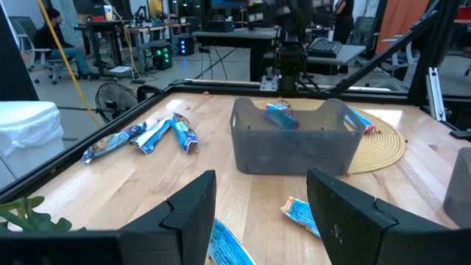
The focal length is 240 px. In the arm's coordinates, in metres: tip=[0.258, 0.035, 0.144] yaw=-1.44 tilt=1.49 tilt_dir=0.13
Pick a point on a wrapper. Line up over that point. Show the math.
Wrapper: pixel (112, 142)
Where the gripper would land: below the picture
Gap right in the picture: about -0.241 m
Gap up in the picture: about 0.298 m
Picture right, in the arm's axes = (cos(yaw), sin(yaw)) = (cos(-1.44), sin(-1.44)) = (0.130, -0.991)
Picture up, in the arm's axes = (-sin(yaw), cos(yaw)) = (0.991, 0.130)
Move = gap right * picture right + gap up * picture up = -0.241 * (0.130, -0.991) + 0.298 * (0.991, 0.130) = (0.264, 0.278) m
Target = tip + move = (0.258, 0.035) + (0.264, 0.278) = (0.522, 0.313) m
Distance to move = sqrt(0.264^2 + 0.278^2) = 0.383 m
Lined up already (within 0.02 m)? 0.383 >= 0.02, so no
